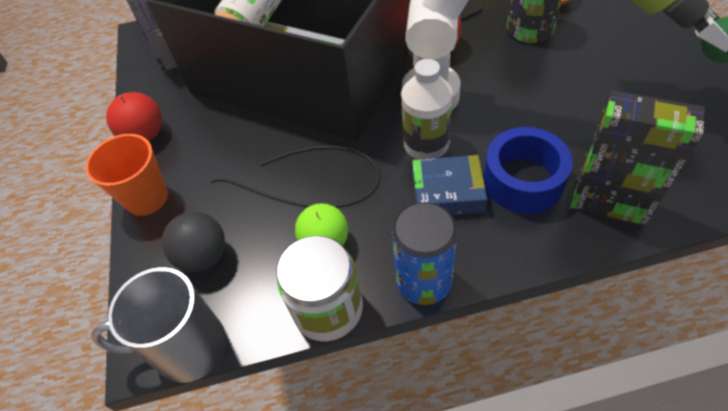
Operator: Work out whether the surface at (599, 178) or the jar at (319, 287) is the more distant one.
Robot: The surface at (599, 178)
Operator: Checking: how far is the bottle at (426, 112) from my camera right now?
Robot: ~68 centimetres
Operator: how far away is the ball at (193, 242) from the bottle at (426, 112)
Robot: ~32 centimetres
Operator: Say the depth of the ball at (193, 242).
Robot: ~63 centimetres
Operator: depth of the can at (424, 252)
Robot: ~54 centimetres
